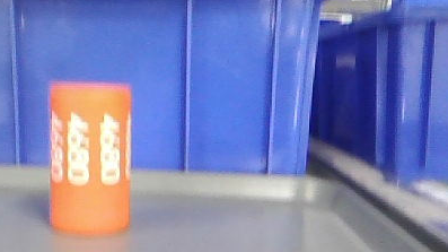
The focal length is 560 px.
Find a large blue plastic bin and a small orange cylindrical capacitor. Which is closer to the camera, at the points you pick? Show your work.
Large blue plastic bin: pixel (107, 63), depth ~ 44.0 cm
Small orange cylindrical capacitor: pixel (90, 158), depth ~ 30.1 cm
Compare the depths: 30.1 < 44.0
Answer: small orange cylindrical capacitor
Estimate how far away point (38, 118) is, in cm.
45.0
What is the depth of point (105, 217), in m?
0.311
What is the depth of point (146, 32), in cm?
43.2
